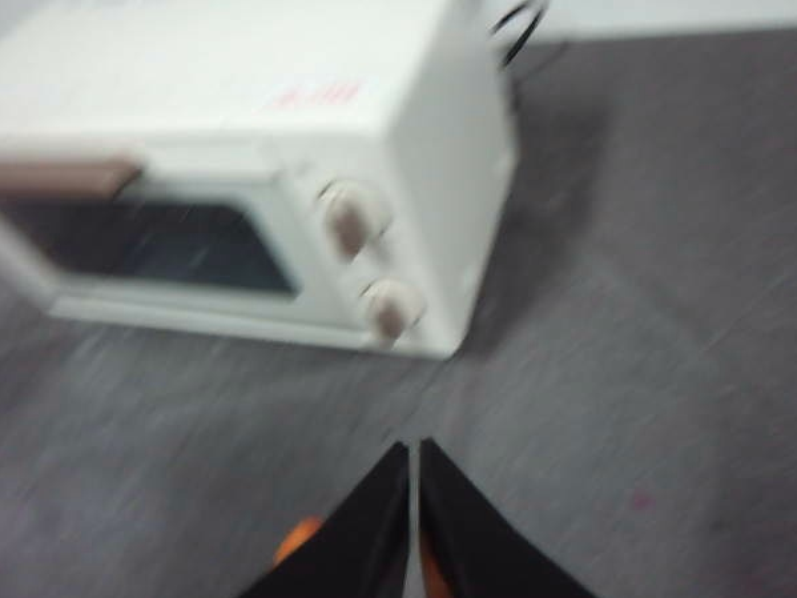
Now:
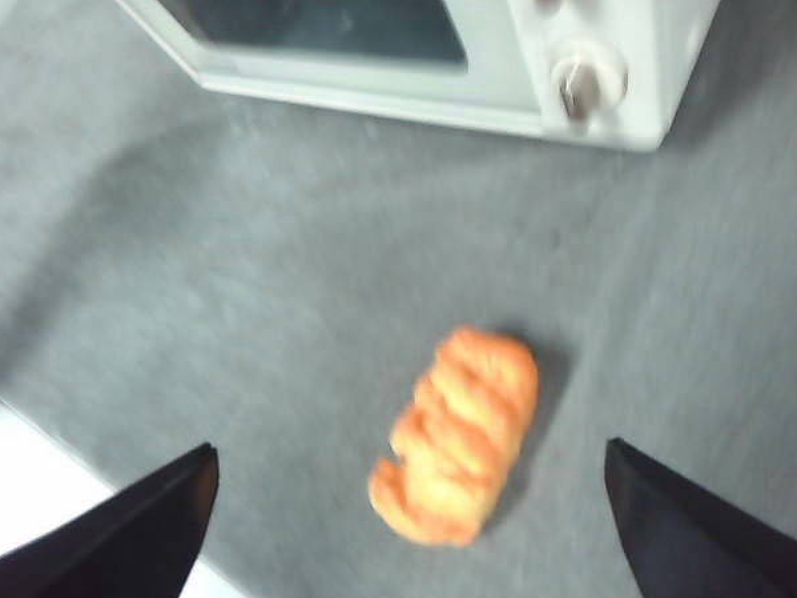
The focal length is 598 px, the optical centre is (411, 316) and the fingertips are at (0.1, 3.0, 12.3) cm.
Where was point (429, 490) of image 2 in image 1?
out of view
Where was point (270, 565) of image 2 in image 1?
out of view
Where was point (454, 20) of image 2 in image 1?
[289, 262]
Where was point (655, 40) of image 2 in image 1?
[434, 279]
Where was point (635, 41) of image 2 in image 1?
[421, 279]
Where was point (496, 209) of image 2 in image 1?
[333, 411]
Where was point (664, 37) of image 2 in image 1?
[443, 277]
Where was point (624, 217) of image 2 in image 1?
[439, 412]
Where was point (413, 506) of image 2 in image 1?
out of view
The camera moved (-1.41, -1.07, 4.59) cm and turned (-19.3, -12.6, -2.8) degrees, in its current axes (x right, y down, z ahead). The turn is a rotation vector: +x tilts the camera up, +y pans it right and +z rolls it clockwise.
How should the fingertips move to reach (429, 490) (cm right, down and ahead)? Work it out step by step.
Match in image 1: out of view, so can't triangulate
Estimated depth ≈ 27.9 cm
Right of the camera = (x - centre x) * depth / focal length = (429 - 411) * 27.9 / 598 = 0.8 cm
Down from the camera = (y - centre y) * depth / focal length = (490 - 316) * 27.9 / 598 = 8.1 cm
From the fingertips = (right, down, depth) - fingertips = (0.8, 8.1, 27.9) - (0.1, 3.0, 12.3) = (0.7, 5.1, 15.6) cm
Between the fingers? no
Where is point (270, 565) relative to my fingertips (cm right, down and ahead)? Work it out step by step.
Match in image 1: out of view, so can't triangulate
Estimated depth ≈ 33.5 cm
Right of the camera ≈ -7.8 cm
Down from the camera ≈ 13.8 cm
From the fingertips = (right, down, depth) - fingertips = (-7.8, 13.8, 33.5) - (0.1, 3.0, 12.3) = (-7.9, 10.8, 21.2) cm
Between the fingers? no
